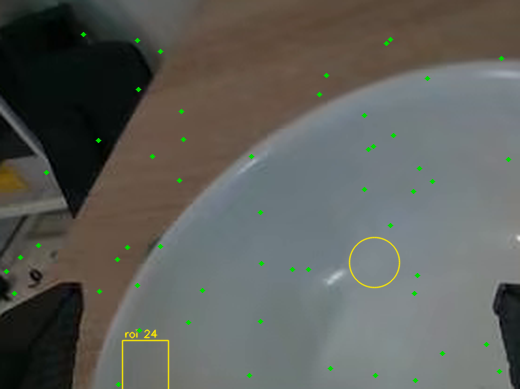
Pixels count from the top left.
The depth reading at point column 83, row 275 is 292 millimetres.
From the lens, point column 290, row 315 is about 207 millimetres away.
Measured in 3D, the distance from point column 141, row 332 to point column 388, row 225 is 73 millimetres.
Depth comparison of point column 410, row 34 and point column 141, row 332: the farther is point column 410, row 34.
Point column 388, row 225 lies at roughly 207 millimetres from the camera.
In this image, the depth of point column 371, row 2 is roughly 315 millimetres.
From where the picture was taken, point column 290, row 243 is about 219 millimetres away.
